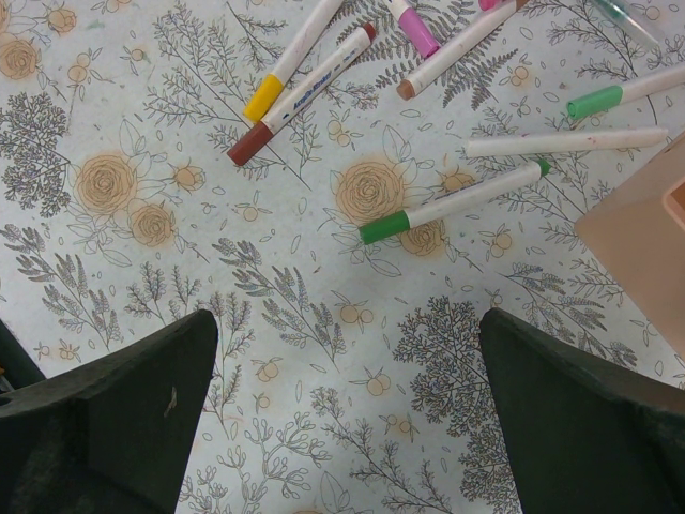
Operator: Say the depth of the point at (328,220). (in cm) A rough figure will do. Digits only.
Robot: 29
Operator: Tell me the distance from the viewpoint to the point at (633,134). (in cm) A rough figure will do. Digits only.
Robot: 28
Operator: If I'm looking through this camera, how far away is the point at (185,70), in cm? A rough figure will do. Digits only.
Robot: 31
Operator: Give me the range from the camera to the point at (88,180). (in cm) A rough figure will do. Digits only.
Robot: 30
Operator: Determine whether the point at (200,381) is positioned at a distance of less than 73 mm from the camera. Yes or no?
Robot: no
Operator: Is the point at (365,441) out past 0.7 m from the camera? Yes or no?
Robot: no
